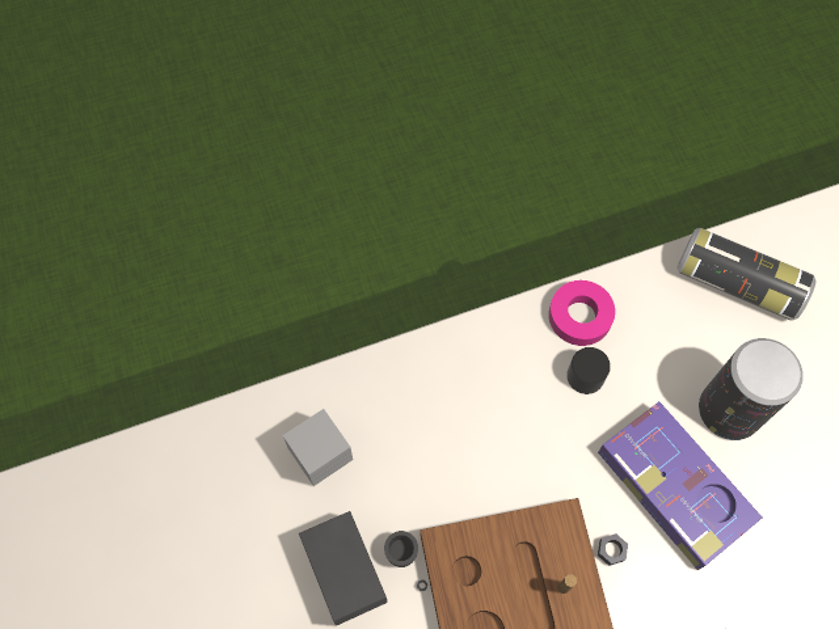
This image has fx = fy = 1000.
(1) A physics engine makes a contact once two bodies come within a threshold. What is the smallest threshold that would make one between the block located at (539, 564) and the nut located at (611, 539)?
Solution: ~0.7 cm
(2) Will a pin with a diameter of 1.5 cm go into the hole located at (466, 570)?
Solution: yes
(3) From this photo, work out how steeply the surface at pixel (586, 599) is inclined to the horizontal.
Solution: ~0°
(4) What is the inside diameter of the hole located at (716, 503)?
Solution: ~3.8 cm
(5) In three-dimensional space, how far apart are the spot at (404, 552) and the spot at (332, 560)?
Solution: ~7.5 cm
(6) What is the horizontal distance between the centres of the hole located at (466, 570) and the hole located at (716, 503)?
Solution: ~25.0 cm
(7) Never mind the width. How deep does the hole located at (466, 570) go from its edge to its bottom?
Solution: ~1.1 cm
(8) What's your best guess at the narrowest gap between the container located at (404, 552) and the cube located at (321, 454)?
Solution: ~8.7 cm
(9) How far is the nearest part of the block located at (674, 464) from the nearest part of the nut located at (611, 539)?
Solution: ~4.0 cm
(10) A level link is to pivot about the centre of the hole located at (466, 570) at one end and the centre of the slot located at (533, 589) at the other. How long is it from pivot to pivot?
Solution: ~6.5 cm
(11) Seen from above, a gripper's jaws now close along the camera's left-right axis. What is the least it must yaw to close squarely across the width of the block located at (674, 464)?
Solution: ~38°
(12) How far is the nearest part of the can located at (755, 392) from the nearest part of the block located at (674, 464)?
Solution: ~3.0 cm
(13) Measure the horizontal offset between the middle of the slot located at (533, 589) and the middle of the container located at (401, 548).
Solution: ~13.0 cm
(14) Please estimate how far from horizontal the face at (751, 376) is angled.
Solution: ~0°
